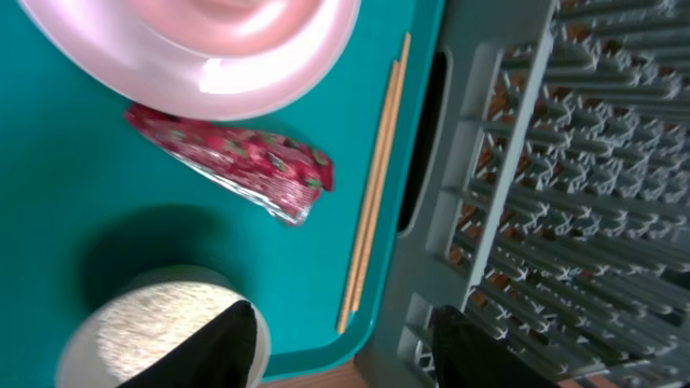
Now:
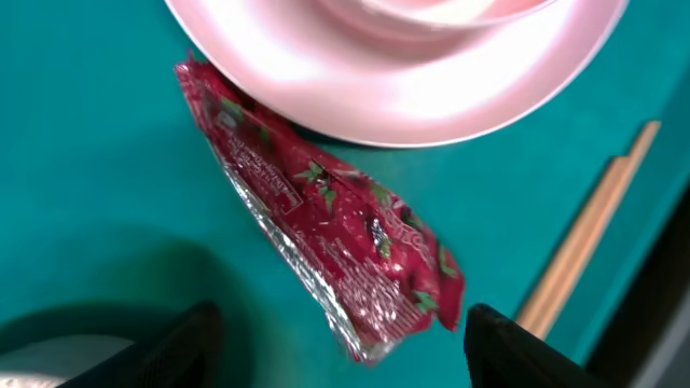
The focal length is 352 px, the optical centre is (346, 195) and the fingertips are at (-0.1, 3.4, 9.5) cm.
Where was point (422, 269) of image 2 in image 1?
[305, 168]
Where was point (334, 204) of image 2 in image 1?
[247, 155]
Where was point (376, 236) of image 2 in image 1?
[275, 162]
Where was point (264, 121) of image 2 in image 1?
[192, 127]
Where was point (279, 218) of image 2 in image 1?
[221, 172]
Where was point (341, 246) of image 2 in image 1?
[259, 174]
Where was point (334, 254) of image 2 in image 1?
[258, 179]
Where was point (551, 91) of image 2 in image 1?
[338, 47]
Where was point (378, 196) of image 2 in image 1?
[268, 141]
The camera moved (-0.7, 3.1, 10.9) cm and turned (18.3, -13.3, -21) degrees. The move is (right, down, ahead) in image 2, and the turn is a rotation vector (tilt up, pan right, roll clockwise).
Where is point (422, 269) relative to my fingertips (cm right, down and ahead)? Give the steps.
Match in image 1: (305, 168)
Lens distortion: small
Corrected for the turn = (305, 168) rotated by (-18.3, 13.3, 21) degrees = (378, 282)
Disparity in x = 378 − 422 = -44 px
Pixels from centre = 378 − 346 = 32 px
Depth = (focal length × move right − pixels from centre × move ahead) / disparity = (352 × (-0.7) − 32 × 10.9) / (-44) = (-246.4 − 348.8) / (-44) = -595.2 / (-44) = 13.5 cm
Right of the camera = (x − centre x) × depth / focal length = (422 − 346) × 13.5 / 352 = 2.9 cm
Down from the camera = (y − centre y) × depth / focal length = (269 − 195) × 13.5 / 352 = 2.8 cm
From the fingertips = (right, down, depth) − fingertips = (2.9, 2.8, 13.5) − (-0.1, 3.4, 9.5) = (3.0, -0.6, 4.0) cm
Would closing now pinch that exact spot? no
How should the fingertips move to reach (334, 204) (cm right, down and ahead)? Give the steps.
Match in image 1: (247, 155)
Lens distortion: small
Corrected for the turn = (247, 155) rotated by (-18.3, 13.3, 21) degrees = (330, 249)
Disparity in y = 249 − 204 = 45 px
Pixels from centre = 249 − 195 = 54 px
Depth = (focal length × move down − pixels from centre × move ahead) / disparity = (352 × 3.1 − 54 × 10.9) / 45 = (1091.2 − 588.6) / 45 = 502.6 / 45 = 11.2 cm
Right of the camera = (x − centre x) × depth / focal length = (334 − 346) × 11.2 / 352 = -0.4 cm
Down from the camera = (y − centre y) × depth / focal length = (204 − 195) × 11.2 / 352 = 0.3 cm
From the fingertips = (right, down, depth) − fingertips = (-0.4, 0.3, 11.2) − (-0.1, 3.4, 9.5) = (-0.3, -3.1, 1.7) cm
Would closing now pinch that exact spot? no
